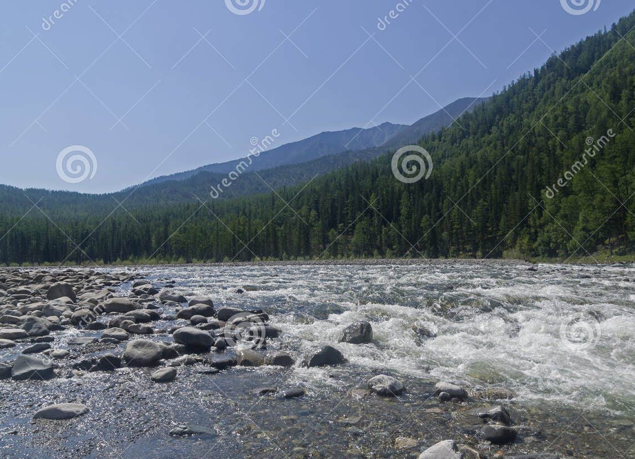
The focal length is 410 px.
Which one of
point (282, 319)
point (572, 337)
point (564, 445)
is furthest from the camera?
point (282, 319)

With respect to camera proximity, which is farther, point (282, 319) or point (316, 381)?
point (282, 319)

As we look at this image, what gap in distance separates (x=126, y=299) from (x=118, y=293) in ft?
20.6

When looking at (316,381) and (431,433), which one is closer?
(431,433)

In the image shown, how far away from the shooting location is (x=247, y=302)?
19.2 meters

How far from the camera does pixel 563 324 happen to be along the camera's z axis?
38.5 ft

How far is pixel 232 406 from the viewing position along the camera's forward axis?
6756 mm

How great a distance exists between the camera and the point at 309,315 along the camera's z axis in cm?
1499

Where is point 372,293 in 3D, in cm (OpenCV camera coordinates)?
(278, 330, 2072)

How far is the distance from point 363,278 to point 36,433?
27027 millimetres

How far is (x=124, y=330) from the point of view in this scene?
12587 millimetres

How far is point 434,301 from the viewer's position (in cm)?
1682

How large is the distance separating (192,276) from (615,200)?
62.2 meters

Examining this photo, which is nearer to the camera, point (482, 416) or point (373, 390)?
point (482, 416)

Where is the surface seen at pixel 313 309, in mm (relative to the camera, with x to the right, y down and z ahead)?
(-129, 3244, 16319)

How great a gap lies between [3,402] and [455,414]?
24.2ft

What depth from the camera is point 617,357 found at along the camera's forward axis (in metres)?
8.85

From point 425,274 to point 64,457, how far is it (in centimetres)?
3252

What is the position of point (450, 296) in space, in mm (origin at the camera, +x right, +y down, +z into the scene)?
(5924, 3048, 18109)

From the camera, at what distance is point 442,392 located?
6857 millimetres

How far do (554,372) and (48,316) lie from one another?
51.4 feet

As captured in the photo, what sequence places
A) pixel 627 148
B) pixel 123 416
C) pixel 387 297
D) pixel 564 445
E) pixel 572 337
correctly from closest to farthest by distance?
pixel 564 445, pixel 123 416, pixel 572 337, pixel 387 297, pixel 627 148

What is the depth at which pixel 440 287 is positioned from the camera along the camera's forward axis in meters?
22.3
